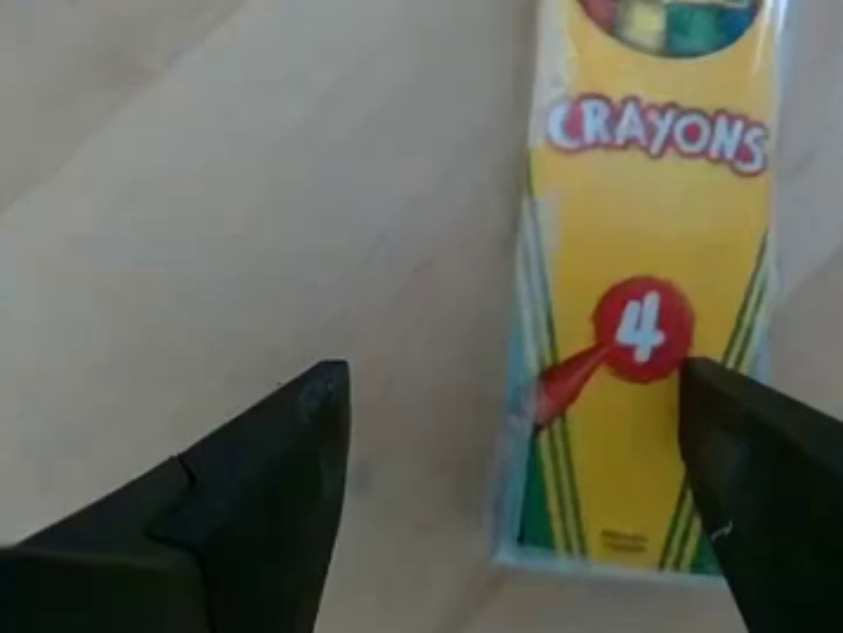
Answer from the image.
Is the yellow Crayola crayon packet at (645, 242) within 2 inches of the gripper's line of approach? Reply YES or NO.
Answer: YES.
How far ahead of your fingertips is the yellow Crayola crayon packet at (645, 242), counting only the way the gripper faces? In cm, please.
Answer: About 0.5 centimetres.
